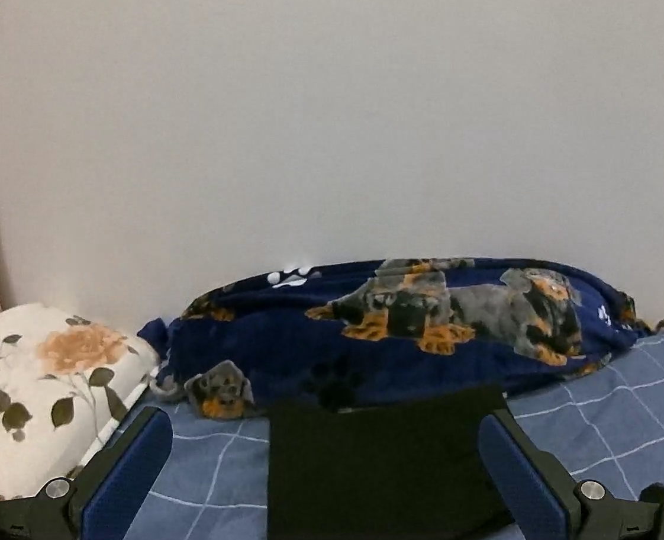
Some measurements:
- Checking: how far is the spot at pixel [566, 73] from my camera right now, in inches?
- Approximately 20.7 inches
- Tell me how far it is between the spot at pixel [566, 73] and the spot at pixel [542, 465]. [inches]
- Approximately 29.5 inches
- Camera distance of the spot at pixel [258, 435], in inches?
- Approximately 17.2 inches
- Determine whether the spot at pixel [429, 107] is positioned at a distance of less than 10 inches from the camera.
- No
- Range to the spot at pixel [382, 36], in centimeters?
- Approximately 53.2 centimeters
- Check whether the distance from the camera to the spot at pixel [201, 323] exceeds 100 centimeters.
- No
